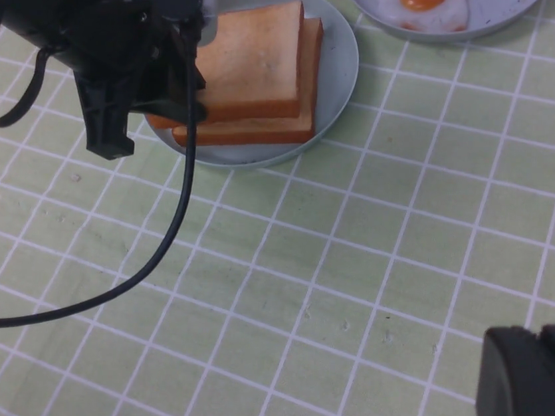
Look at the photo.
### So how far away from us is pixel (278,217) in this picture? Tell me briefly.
Somewhere near 46 cm.

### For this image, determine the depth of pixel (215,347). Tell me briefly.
Roughly 42 cm from the viewpoint.

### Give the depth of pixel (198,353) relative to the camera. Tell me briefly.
Its depth is about 42 cm.

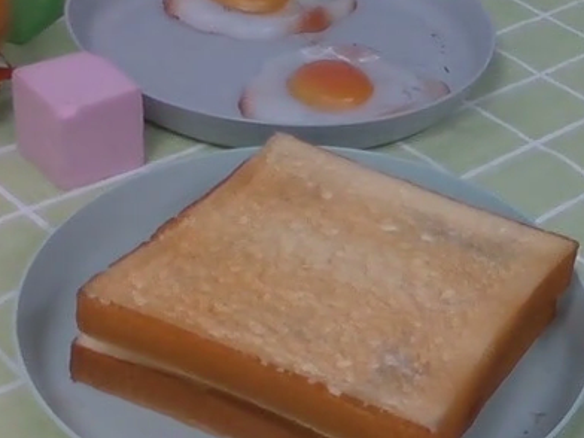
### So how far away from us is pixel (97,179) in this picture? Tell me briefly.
Somewhere near 53 cm.

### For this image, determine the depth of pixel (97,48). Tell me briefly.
Roughly 60 cm from the viewpoint.

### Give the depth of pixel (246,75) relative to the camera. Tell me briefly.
Its depth is about 59 cm.

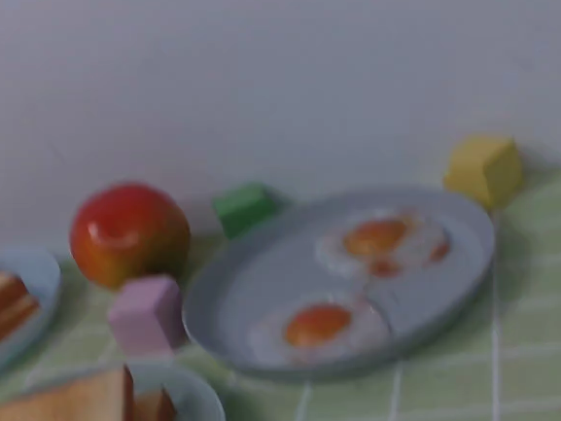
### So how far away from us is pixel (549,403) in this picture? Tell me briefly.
Somewhere near 38 cm.

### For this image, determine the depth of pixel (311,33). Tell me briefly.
Roughly 56 cm from the viewpoint.

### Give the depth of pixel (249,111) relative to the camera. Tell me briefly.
Its depth is about 60 cm.

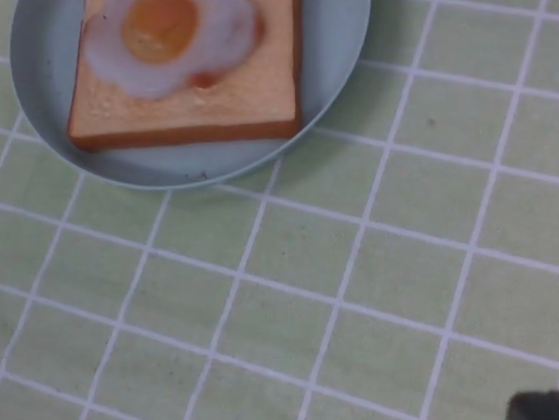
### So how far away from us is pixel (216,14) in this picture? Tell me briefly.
Somewhere near 45 cm.

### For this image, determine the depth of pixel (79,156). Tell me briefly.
Roughly 45 cm from the viewpoint.

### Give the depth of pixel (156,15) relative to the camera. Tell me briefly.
Its depth is about 45 cm.

